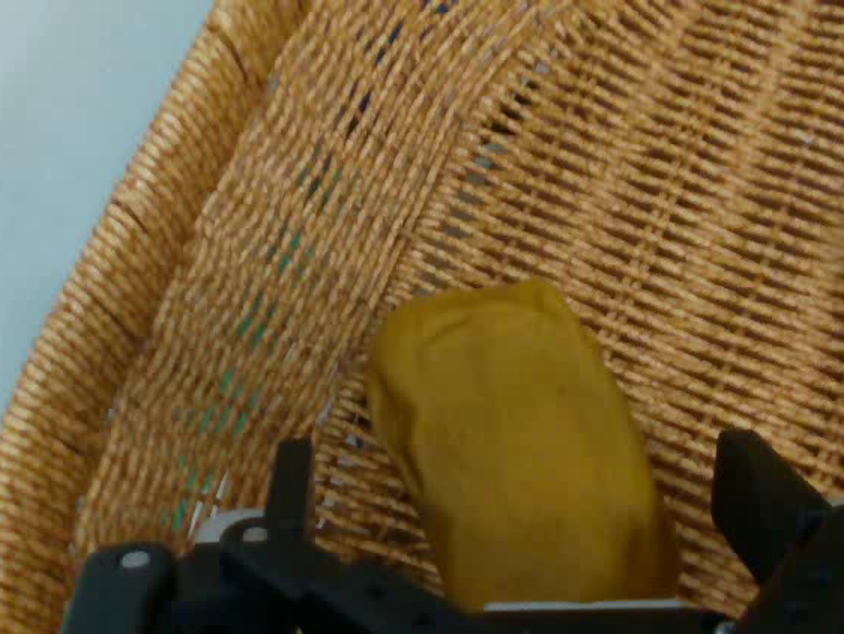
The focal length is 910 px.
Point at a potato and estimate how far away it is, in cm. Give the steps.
Location: (521, 437)
Endpoints: (418, 504), (629, 409)
Size in the image = √((629 - 418)² + (504 - 409)²) = 231 px
Actual size ≈ 4.9 cm
Depth = focal length × actual size / size in the image = 910 × 4.9 / 231 = 19.3 cm
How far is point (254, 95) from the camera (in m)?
0.260
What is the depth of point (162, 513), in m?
0.241
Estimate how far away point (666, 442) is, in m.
0.229
